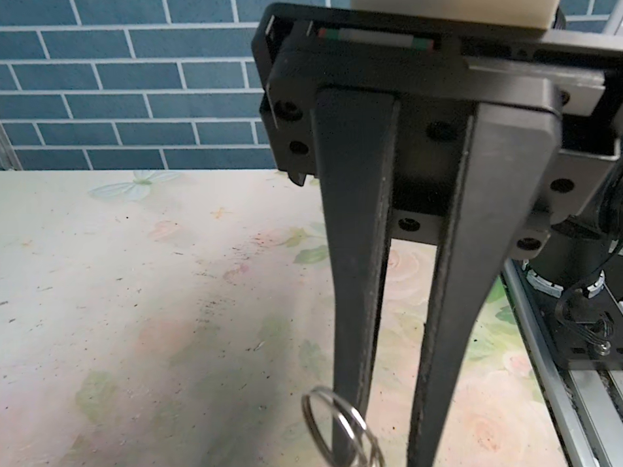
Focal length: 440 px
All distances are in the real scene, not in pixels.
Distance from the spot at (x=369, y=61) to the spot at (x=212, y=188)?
As the crow flies, the spot at (x=212, y=188) to the spot at (x=369, y=61) is 0.509 m.
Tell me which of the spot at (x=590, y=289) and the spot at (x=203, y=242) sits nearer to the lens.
Comparing how far the spot at (x=590, y=289) and the spot at (x=203, y=242) are from the camera, the nearer is the spot at (x=590, y=289).
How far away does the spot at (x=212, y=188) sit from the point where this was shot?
The spot at (x=212, y=188) sits 0.590 m from the camera.
